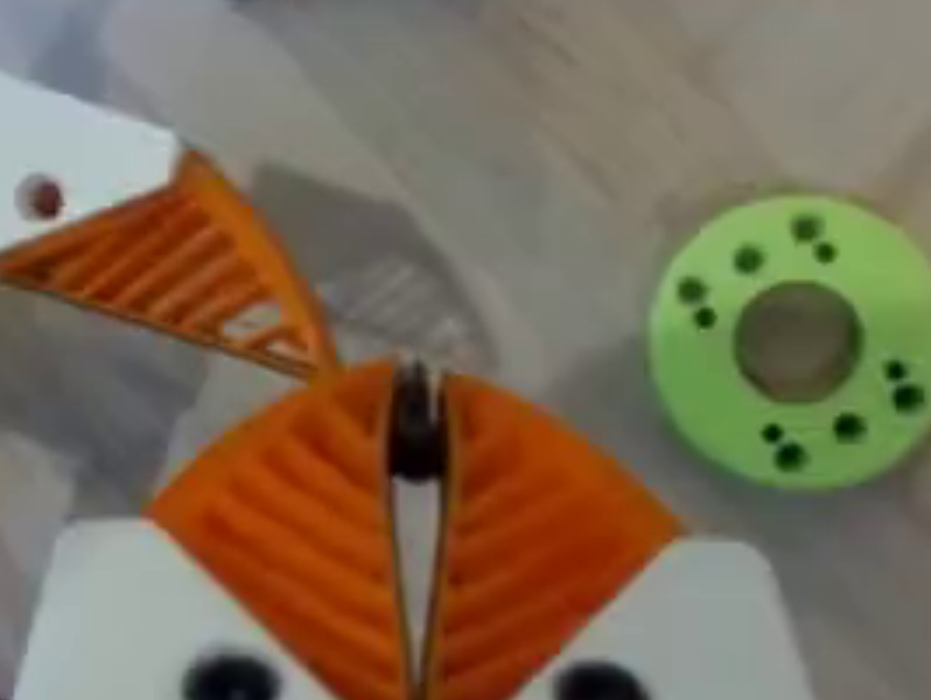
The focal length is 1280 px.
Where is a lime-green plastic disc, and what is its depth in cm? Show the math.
Location: (827, 442)
Opposite edges: (803, 197), (803, 488)
Apparent size = 488 - 197 = 291 px
Actual size ≈ 8.7 cm
Depth = focal length × actual size / apparent size = 1280 × 8.7 / 291 = 38.3 cm
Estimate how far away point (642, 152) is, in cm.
40.7
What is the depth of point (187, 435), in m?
0.447
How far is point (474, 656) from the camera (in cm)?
12.9
